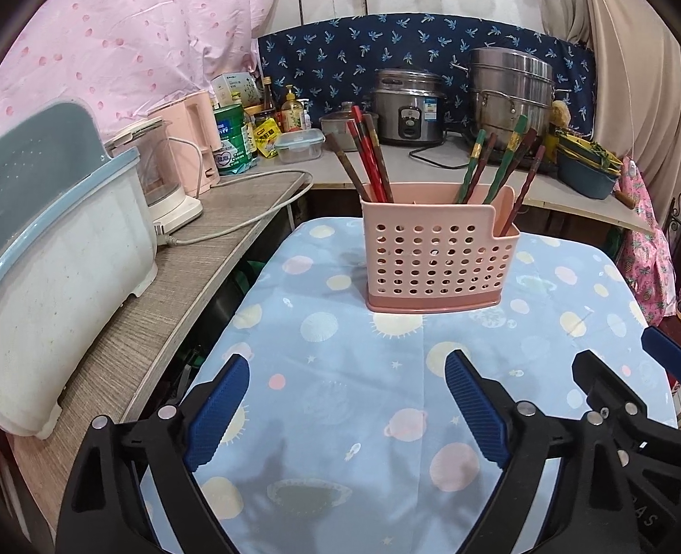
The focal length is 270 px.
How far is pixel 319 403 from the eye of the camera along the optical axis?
256 mm

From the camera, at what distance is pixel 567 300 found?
0.306 m

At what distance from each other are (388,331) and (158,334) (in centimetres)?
27.4

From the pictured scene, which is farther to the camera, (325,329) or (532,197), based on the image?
(532,197)

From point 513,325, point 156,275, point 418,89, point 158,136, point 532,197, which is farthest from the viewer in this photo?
point 418,89

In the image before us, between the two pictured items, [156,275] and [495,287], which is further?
[156,275]

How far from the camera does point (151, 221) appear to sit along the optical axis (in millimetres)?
307

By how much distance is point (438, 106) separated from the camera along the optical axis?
700 millimetres

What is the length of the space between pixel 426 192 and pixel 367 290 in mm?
154

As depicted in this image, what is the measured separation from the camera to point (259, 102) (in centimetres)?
95.6

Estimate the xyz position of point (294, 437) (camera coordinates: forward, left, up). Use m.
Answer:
(0.229, 0.045, -0.156)

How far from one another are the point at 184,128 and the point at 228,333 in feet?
1.555

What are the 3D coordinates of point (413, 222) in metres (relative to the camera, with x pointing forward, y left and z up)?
(0.258, -0.072, 0.054)

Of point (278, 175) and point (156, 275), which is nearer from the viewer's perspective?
point (156, 275)

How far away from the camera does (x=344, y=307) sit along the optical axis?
0.355 m

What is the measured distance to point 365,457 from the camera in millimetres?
208

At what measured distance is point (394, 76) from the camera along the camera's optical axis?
655mm

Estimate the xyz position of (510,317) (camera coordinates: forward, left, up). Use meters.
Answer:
(0.304, -0.222, -0.053)

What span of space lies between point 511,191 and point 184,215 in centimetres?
52.7

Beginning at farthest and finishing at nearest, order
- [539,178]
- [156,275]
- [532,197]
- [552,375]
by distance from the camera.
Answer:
[539,178], [532,197], [156,275], [552,375]

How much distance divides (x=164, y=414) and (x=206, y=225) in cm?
44.8

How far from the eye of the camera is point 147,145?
385 mm

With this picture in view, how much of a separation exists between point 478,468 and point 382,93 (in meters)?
0.916
